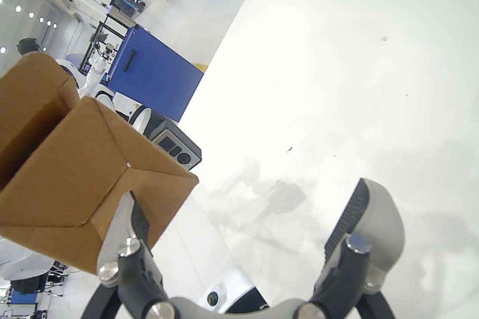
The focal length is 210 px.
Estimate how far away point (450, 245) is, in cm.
18.5
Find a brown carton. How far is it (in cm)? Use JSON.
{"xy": [58, 205], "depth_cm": 10.4}
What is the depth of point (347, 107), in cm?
29.8
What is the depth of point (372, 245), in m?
0.077
